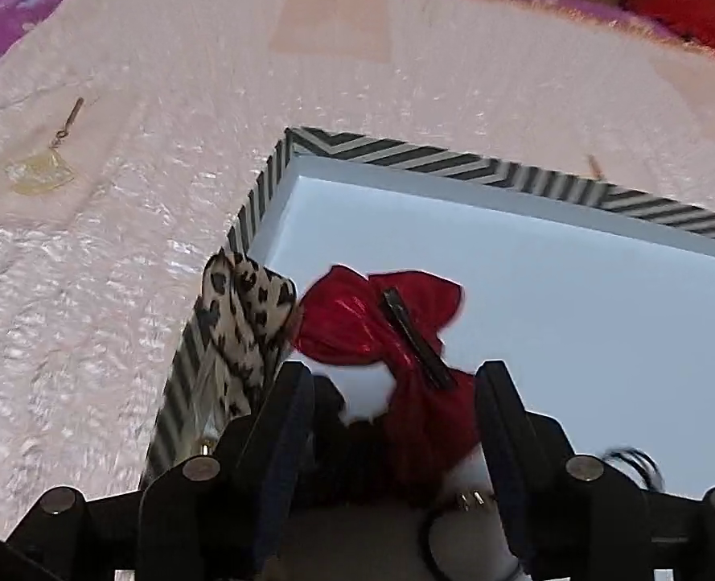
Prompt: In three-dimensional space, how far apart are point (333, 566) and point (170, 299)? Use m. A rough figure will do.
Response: 0.15

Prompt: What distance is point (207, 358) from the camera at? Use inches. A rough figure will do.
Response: 8

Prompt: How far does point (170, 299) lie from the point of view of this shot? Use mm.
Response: 236

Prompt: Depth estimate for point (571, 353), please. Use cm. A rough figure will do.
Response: 22

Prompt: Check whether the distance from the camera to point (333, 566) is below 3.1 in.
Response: No.

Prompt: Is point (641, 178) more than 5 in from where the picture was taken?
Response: Yes.

